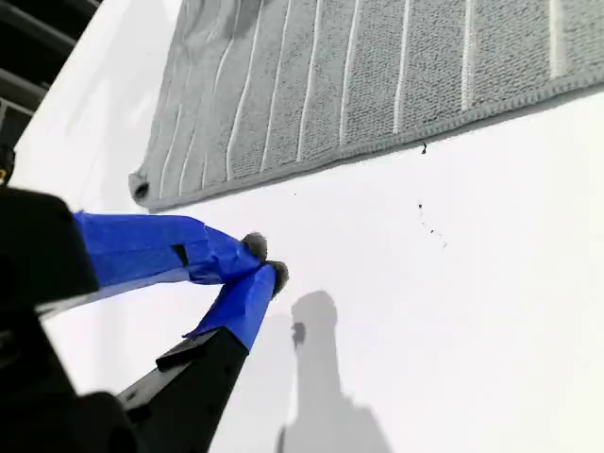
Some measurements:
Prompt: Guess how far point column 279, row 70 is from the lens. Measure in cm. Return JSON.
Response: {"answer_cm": 19.1}

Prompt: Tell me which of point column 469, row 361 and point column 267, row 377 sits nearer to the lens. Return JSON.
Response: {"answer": "point column 469, row 361"}

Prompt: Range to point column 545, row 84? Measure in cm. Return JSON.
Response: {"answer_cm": 10.9}

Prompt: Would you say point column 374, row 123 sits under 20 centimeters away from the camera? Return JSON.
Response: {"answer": true}

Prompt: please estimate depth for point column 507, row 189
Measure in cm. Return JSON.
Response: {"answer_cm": 11.0}

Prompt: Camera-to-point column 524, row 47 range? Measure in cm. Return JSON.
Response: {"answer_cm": 11.5}

